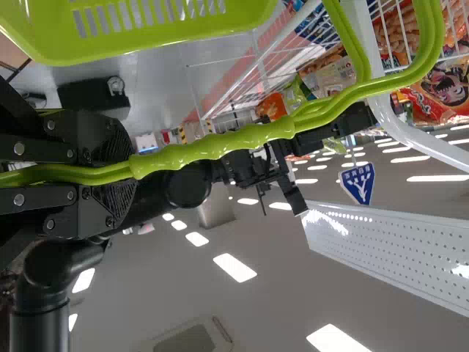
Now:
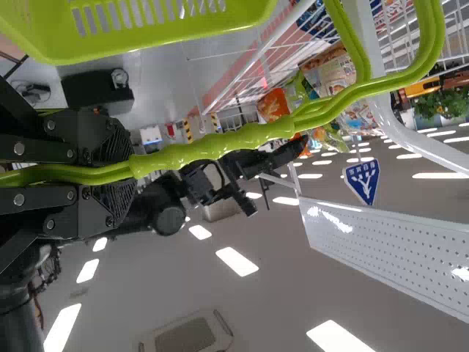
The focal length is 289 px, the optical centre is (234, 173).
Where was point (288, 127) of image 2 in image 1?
moved
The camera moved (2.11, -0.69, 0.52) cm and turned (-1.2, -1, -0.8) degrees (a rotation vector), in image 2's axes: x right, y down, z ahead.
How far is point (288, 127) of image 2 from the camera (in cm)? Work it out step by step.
Same point in image 1: it moved, so can't triangulate
Depth ≈ 17.1 cm
